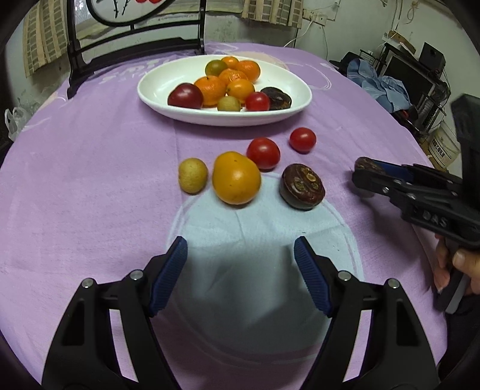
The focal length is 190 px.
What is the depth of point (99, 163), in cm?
15.2
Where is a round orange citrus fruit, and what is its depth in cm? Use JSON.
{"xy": [235, 176], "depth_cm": 12.8}
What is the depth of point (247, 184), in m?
0.129
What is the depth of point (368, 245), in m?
0.137
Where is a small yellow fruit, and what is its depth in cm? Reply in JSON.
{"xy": [192, 169], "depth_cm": 13.8}
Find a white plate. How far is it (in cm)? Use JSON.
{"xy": [155, 85], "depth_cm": 22.7}
